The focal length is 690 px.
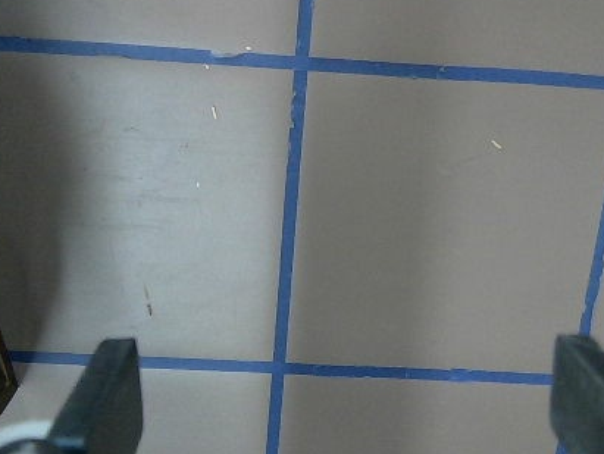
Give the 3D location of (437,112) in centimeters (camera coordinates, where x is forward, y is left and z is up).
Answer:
(48.6, -9.6, 8.1)

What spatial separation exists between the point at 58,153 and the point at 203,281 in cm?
14.0

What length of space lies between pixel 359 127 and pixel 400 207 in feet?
0.223

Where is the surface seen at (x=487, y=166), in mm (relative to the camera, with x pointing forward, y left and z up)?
(499, -134, 44)

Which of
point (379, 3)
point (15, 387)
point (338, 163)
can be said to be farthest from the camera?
point (15, 387)

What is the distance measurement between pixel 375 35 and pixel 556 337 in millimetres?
273

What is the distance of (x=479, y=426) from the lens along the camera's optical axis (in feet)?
1.855

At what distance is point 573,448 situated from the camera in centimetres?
13.6

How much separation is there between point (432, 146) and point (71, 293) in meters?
0.288

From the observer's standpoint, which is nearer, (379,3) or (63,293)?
(379,3)

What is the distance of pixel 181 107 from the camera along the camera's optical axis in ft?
1.567

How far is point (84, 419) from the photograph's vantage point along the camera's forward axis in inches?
4.52

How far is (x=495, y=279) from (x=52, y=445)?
458 mm

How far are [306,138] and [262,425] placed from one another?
0.766 ft

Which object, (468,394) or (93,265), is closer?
(93,265)

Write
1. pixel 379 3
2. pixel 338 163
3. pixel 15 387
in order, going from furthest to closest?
pixel 15 387 > pixel 338 163 > pixel 379 3

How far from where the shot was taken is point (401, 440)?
1.858 feet

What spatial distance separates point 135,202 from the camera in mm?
497

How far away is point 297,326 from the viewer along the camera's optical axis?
0.532m

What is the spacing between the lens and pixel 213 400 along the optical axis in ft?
1.799

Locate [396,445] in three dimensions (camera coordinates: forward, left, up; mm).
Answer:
(568, -76, -177)

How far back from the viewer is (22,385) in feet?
1.756

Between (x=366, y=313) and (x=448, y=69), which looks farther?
(x=366, y=313)
